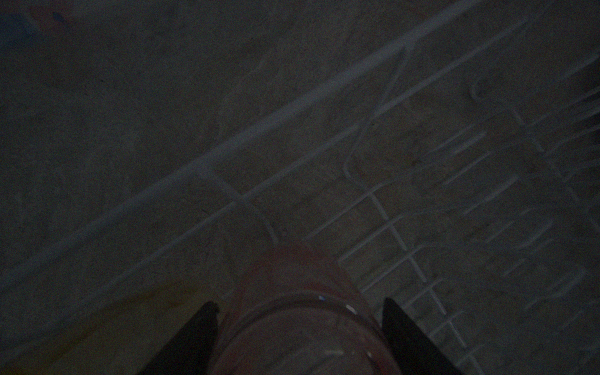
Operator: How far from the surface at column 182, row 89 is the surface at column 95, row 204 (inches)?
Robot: 4.6
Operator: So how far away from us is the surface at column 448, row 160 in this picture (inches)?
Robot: 7.6
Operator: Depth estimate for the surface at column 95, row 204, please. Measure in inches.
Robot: 6.9
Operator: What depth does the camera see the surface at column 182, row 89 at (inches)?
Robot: 7.5
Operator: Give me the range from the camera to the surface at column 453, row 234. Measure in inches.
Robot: 7.3
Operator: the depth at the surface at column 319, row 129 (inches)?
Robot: 7.5
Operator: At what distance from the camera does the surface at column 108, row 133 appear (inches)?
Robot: 7.1
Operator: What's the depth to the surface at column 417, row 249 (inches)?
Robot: 7.2
